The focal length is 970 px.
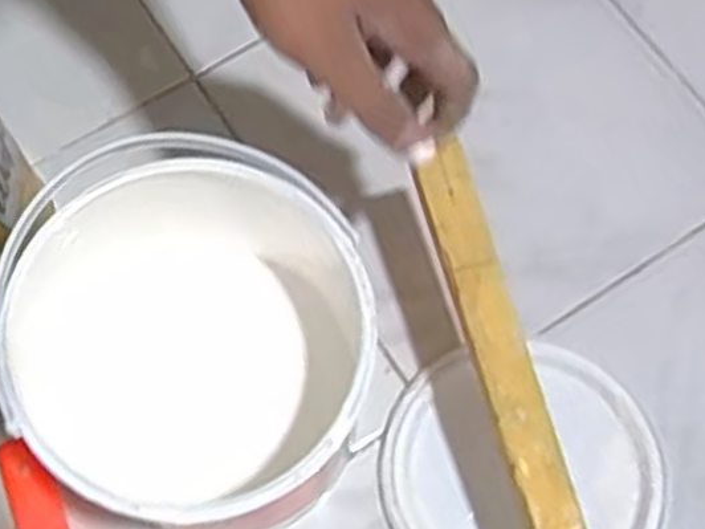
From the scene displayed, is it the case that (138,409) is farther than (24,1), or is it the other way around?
(24,1)

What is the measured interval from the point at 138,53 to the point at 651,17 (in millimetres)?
391

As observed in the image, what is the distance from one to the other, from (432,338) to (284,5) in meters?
0.316

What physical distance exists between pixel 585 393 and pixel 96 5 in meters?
0.466

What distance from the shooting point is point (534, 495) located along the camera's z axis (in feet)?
1.750

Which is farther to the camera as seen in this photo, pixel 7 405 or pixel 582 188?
pixel 582 188

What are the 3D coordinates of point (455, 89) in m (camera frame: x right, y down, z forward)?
(0.050, -0.085, 0.481)

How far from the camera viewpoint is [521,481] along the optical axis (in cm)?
53.6

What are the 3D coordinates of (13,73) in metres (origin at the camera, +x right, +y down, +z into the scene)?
(-0.252, -0.142, 0.720)

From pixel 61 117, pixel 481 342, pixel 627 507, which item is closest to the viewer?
pixel 481 342

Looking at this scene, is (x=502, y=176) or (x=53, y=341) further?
(x=502, y=176)

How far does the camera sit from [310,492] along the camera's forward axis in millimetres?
617

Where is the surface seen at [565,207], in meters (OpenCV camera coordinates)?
(0.155, -0.041, 0.717)

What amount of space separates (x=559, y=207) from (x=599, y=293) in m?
0.071

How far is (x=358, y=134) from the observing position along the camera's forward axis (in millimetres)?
698

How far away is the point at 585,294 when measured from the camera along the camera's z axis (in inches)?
27.56

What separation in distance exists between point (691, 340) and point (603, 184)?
0.417 ft

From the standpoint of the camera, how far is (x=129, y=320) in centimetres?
60.7

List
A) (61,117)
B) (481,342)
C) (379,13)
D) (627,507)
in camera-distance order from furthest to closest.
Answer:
1. (61,117)
2. (627,507)
3. (481,342)
4. (379,13)

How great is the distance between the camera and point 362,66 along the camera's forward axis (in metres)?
0.433

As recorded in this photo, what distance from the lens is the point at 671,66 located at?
29.35 inches

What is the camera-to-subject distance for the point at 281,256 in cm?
59.9

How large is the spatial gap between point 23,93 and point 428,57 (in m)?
0.372
